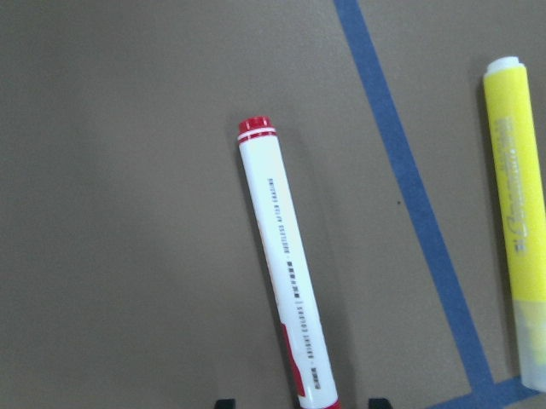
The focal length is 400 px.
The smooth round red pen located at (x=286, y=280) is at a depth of 15 centimetres.
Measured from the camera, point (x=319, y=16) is 17 centimetres away.
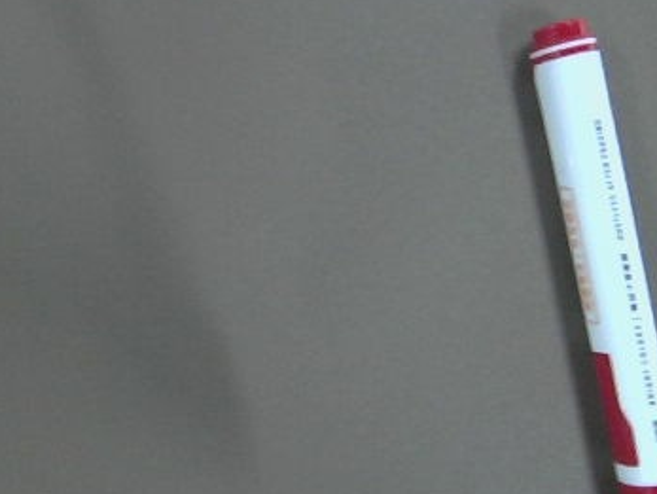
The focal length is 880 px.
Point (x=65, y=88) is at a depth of 21 centimetres.
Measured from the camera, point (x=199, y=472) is 22 centimetres away.
